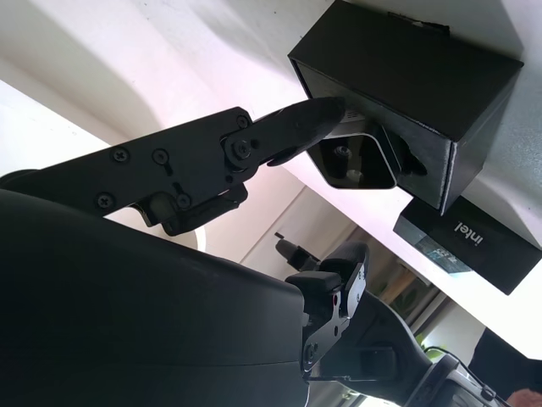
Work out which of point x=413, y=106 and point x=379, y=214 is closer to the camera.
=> point x=413, y=106
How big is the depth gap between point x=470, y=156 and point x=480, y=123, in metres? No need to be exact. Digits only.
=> 0.02
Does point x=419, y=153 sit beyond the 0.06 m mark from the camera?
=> yes
